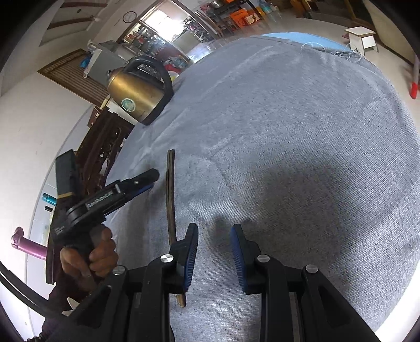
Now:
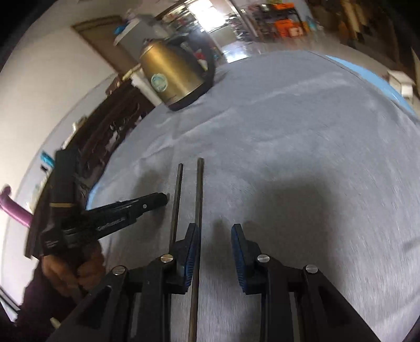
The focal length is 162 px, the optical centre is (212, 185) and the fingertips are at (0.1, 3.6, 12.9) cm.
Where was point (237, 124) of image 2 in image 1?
[191, 118]
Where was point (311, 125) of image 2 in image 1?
[249, 101]
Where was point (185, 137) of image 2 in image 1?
[156, 142]
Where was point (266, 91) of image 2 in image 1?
[212, 84]
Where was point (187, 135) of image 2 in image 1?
[157, 140]
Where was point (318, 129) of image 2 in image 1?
[256, 103]
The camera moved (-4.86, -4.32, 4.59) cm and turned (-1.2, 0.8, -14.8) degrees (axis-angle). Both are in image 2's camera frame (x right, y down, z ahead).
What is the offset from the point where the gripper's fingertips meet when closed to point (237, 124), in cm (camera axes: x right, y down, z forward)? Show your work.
Same point in image 1: (191, 118)
Lens distortion: too large to triangulate
Depth ~ 23.1 cm
Right of the camera ~ 3.8 cm
Down from the camera ~ -9.2 cm
Offset = (right, down, depth) - fingertips = (3.8, -9.2, 23.1) - (0.1, 3.6, 12.9) = (3.7, -12.8, 10.2) cm
If I closed now, would that point be between the fingertips? no
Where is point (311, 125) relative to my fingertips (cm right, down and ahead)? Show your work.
Same point in image 1: (249, 101)
Lens distortion: too large to triangulate
Depth ~ 16.1 cm
Right of the camera ~ 12.1 cm
Down from the camera ~ -7.4 cm
Offset = (right, down, depth) - fingertips = (12.1, -7.4, 16.1) - (0.1, 3.6, 12.9) = (12.0, -11.0, 3.2) cm
If I closed now, would that point be between the fingertips? no
